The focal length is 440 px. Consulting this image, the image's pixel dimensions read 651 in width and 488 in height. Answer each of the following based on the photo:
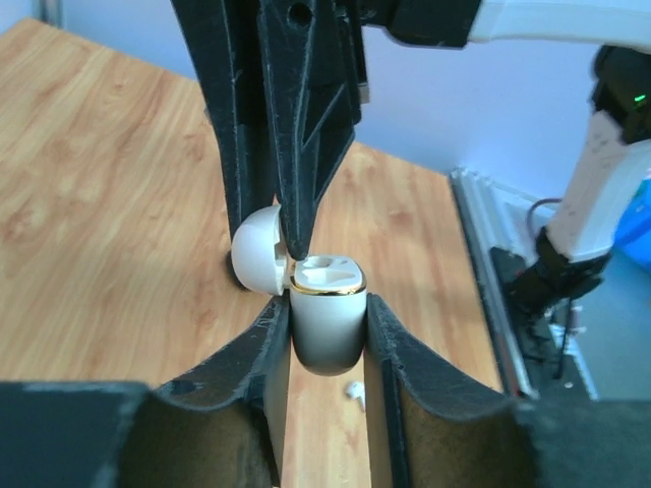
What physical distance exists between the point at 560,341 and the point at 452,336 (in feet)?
0.641

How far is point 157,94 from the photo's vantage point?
2.077 feet

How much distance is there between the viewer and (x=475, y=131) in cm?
80.4

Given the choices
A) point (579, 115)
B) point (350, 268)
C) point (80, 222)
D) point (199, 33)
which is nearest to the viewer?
point (350, 268)

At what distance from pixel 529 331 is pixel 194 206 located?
0.478 metres

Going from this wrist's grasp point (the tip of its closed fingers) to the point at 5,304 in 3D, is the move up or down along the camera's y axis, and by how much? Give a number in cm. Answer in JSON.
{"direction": "down", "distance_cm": 3.2}

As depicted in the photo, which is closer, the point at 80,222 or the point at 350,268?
the point at 350,268

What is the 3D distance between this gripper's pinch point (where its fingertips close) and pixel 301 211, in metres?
0.032

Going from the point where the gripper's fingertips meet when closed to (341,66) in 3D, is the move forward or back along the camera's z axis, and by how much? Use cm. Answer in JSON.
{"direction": "forward", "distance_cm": 2.5}

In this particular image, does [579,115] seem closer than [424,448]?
No

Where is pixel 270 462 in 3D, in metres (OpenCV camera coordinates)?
(-0.011, 0.042, 0.083)

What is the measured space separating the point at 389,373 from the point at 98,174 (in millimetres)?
502

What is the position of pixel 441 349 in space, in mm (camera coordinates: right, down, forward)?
(143, 130, 537)

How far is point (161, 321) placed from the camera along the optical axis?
0.417 metres

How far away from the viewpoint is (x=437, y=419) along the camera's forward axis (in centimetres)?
5.0

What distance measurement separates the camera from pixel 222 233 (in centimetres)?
51.6

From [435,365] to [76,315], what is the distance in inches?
15.23

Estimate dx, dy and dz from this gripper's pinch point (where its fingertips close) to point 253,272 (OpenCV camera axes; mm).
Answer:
(-26, -9, 2)

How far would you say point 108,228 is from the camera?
459mm

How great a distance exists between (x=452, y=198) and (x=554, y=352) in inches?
11.96

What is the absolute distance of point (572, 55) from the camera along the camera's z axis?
700 mm

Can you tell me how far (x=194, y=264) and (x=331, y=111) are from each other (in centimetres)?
32.8

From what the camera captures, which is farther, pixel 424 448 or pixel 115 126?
pixel 115 126

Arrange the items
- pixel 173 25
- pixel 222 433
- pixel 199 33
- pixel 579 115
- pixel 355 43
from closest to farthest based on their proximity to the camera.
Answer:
pixel 222 433 → pixel 199 33 → pixel 355 43 → pixel 173 25 → pixel 579 115

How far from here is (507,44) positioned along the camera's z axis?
0.687m

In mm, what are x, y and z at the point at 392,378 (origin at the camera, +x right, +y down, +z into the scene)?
(13, 26, 85)

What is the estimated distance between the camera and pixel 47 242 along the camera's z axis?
16.60 inches
